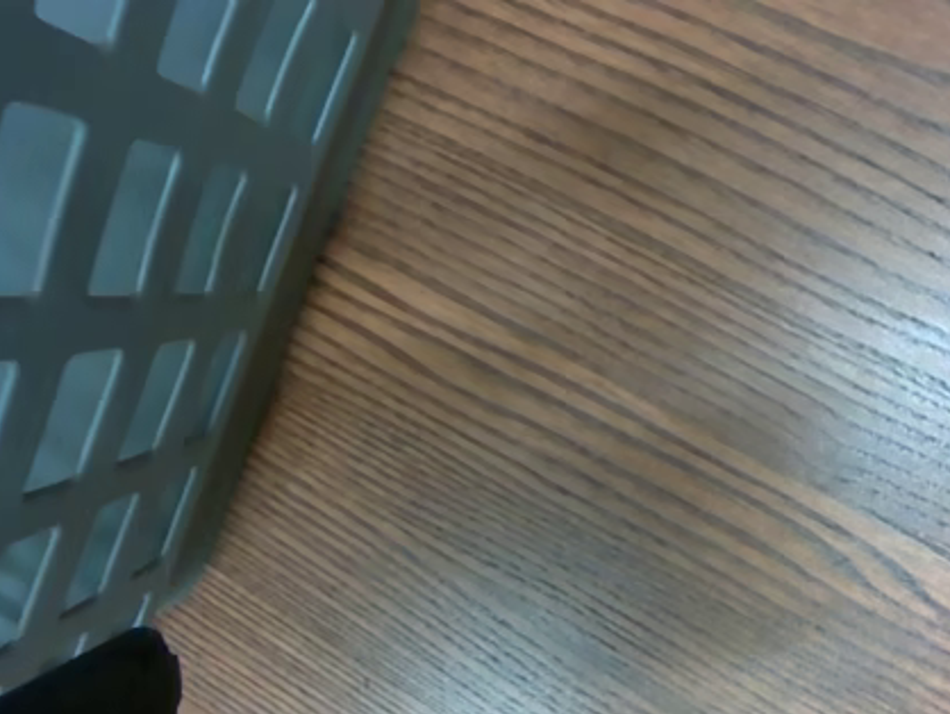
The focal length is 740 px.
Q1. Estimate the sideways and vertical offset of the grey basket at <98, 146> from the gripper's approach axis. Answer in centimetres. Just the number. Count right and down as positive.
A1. (-7.8, -5.8)

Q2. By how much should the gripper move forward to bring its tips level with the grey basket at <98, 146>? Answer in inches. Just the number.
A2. 2.3

